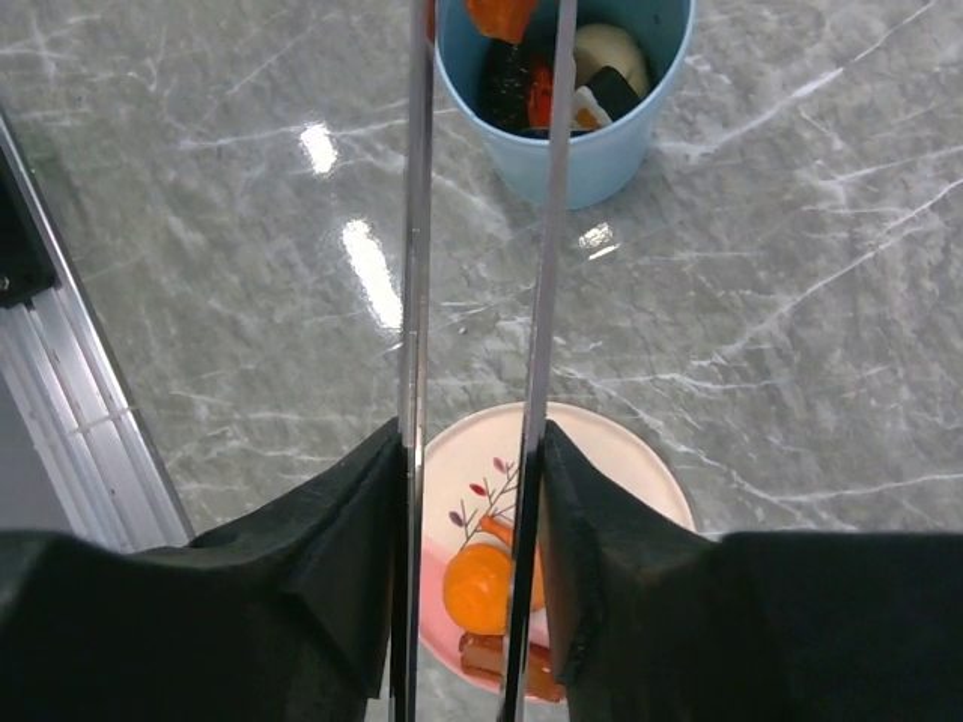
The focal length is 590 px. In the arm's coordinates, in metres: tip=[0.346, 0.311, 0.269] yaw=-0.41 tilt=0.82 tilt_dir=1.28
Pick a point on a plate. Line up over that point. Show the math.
Plate: at (473, 458)
Spot straight below the gripper: (539, 362)
Error right in the picture ≈ -0.045 m
Error up in the picture ≈ -0.064 m
Picture right, in the arm's axes = (cos(yaw), sin(yaw)) = (cos(-0.41), sin(-0.41)) = (0.917, -0.399)
Picture up, in the arm's axes = (-sin(yaw), cos(yaw)) = (0.399, 0.917)
Move = error right × picture right + error up × picture up = -0.045 × (0.917, -0.399) + (-0.064) × (0.399, 0.917) = (-0.067, -0.041) m
New position = tip + move = (0.346, 0.311) + (-0.067, -0.041) = (0.279, 0.270) m
Length of the move = √((-0.067)² + (-0.041)²) = 0.079 m
Lined up before the move (within 0.02 m)? 0.079 ≥ 0.02, so no
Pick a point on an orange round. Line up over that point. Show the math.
Orange round: at (479, 570)
Spot straight below the gripper: (539, 362)
Error right in the picture ≈ -0.036 m
Error up in the picture ≈ -0.132 m
Picture right, in the arm's axes = (cos(yaw), sin(yaw)) = (cos(-0.41), sin(-0.41)) = (0.917, -0.399)
Picture up, in the arm's axes = (-sin(yaw), cos(yaw)) = (0.399, 0.917)
Move = error right × picture right + error up × picture up = -0.036 × (0.917, -0.399) + (-0.132) × (0.399, 0.917) = (-0.086, -0.107) m
New position = tip + move = (0.346, 0.311) + (-0.086, -0.107) = (0.260, 0.204) m
Length of the move = √((-0.086)² + (-0.107)²) = 0.137 m
Lined up before the move (within 0.02 m)? 0.137 ≥ 0.02, so no
